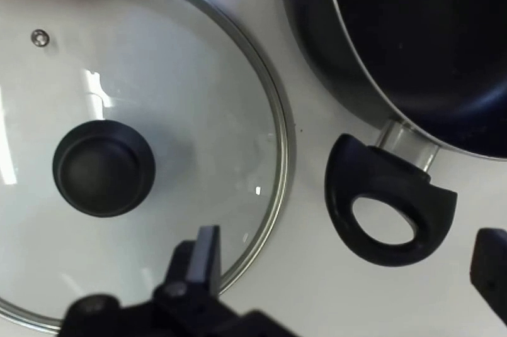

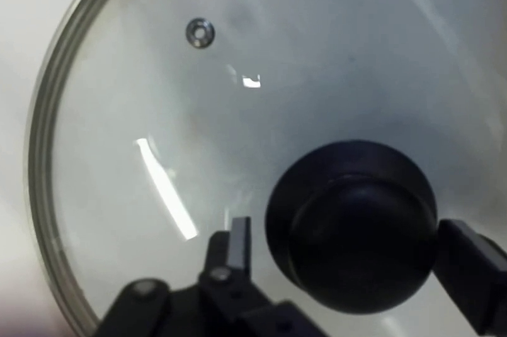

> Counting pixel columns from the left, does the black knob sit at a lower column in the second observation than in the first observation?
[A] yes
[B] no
B
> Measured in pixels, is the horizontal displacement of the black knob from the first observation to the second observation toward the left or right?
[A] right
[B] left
A
